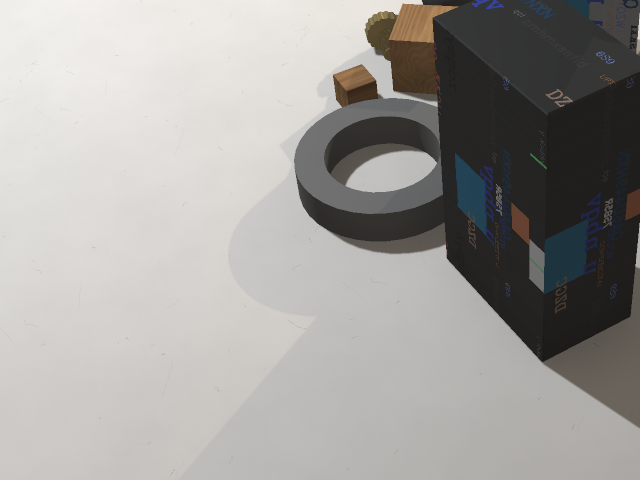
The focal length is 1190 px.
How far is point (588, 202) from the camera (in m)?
0.59
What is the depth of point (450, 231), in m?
0.70
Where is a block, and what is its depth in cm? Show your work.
Position in the image: (354, 86)
Edge pixels: (335, 89), (375, 80)
Apparent span = √((375 - 335)² + (89 - 80)²) = 41 px
True span ≈ 3.0 cm
Depth = focal length × true span / apparent span = 1190 × 3.0 / 41 = 87.1 cm
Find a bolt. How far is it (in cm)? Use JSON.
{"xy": [380, 31], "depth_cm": 88.0}
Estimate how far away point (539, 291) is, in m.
0.63
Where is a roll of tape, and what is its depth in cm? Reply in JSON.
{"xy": [362, 207], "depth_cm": 73.7}
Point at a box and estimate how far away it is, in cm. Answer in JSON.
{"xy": [540, 165], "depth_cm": 56.7}
